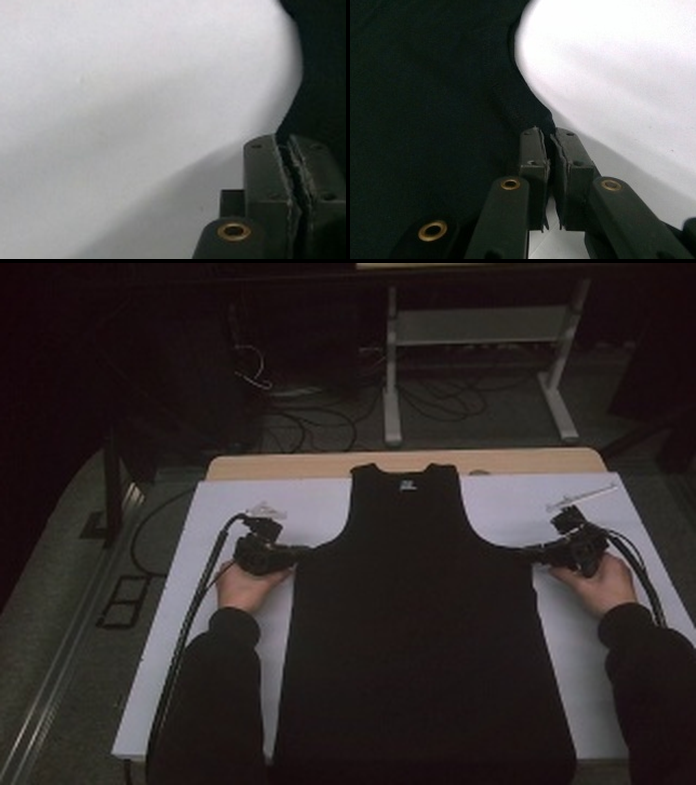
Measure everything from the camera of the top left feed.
How long would a straight line from pixel <23, 241> to the white sheet at <43, 108> be?
A) 0.8 inches
B) 6.1 inches
C) 1.5 inches
D) 3.1 inches
Answer:
C) 1.5 inches
How long would a straight line from pixel <222, 39> to pixel <81, 46> be?
A) 1.9 inches
B) 3.5 inches
C) 6.4 inches
Answer:
A) 1.9 inches
How long would a straight line from pixel <328, 101> to pixel <4, 184> be?
A) 1.8 inches
B) 2.6 inches
C) 3.7 inches
Answer:
C) 3.7 inches
How long would a straight line from pixel <0, 241> to pixel <235, 6> be?
A) 2.0 inches
B) 4.3 inches
Answer:
B) 4.3 inches
Report the depth value at the white sheet at <43, 108>.
A) 2.6 inches
B) 0.8 inches
C) 1.4 inches
D) 4.9 inches
Answer:
D) 4.9 inches
Need depth of pixel <23, 241> from the camera.
A) 7.0 inches
B) 4.1 inches
C) 2.4 inches
Answer:
B) 4.1 inches
